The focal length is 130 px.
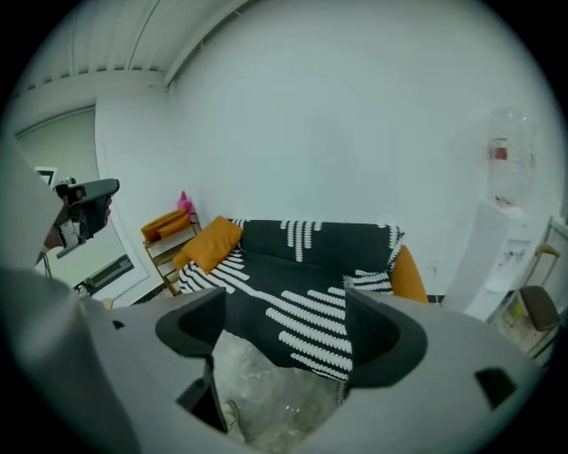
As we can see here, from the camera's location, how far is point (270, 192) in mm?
990

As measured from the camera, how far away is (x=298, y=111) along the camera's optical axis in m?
0.650

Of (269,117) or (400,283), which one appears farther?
(269,117)

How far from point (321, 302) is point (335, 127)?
918 mm

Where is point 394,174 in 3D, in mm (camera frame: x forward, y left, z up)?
(554, -573, 267)

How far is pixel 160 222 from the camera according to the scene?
1.059 m

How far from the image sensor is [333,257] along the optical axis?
2.633 ft

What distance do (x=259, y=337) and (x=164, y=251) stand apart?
1.586 metres

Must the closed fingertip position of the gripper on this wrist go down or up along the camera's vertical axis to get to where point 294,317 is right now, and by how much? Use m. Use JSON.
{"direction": "down", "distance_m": 0.373}

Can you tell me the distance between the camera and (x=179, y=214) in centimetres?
123.3

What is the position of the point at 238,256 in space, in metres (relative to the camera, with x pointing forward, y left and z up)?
(1.144, 0.406, -0.277)

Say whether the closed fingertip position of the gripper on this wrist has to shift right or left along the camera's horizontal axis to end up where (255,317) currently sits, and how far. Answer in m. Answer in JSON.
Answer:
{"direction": "left", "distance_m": 0.139}

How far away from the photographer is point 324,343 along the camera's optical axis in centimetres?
41.8

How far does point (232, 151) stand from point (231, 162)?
0.334 ft

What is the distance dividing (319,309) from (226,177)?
1.251 meters

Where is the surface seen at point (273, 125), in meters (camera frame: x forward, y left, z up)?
(0.759, 0.066, 0.658)

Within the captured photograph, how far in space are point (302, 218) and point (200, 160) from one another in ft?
4.261

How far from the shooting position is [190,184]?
154.3 centimetres

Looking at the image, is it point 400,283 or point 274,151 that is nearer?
point 400,283

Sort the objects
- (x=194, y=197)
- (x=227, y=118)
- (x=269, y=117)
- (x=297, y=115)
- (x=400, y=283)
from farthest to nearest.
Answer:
(x=194, y=197) → (x=227, y=118) → (x=269, y=117) → (x=297, y=115) → (x=400, y=283)

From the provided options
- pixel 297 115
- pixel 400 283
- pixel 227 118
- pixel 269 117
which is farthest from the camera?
pixel 227 118

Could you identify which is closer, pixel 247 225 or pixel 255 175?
pixel 255 175

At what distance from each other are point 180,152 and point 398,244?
93.04 inches

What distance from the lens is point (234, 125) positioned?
889mm

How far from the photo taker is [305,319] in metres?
0.532

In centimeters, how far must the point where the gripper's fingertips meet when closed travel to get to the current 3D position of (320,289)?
67.0

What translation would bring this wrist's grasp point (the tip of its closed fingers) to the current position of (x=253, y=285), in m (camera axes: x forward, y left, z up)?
(0.678, 0.183, -0.324)
